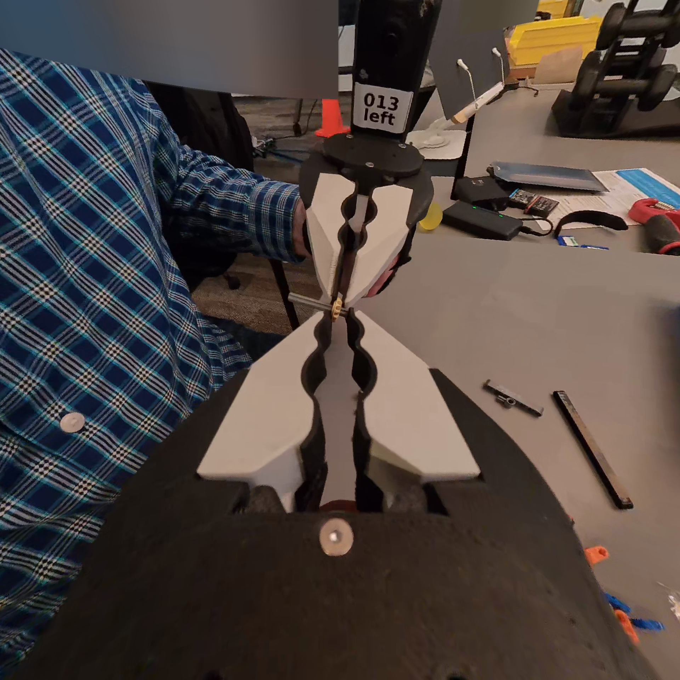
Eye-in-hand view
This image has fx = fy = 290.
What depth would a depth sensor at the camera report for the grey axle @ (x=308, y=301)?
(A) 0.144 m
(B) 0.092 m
(A) 0.144 m
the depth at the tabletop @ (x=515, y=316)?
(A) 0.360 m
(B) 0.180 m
(A) 0.360 m
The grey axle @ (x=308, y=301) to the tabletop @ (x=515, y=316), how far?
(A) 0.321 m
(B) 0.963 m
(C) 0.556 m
(A) 0.321 m
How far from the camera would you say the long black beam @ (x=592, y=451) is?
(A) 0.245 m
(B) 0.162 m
(A) 0.245 m
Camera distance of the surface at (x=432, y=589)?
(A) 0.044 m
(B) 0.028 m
(A) 0.044 m
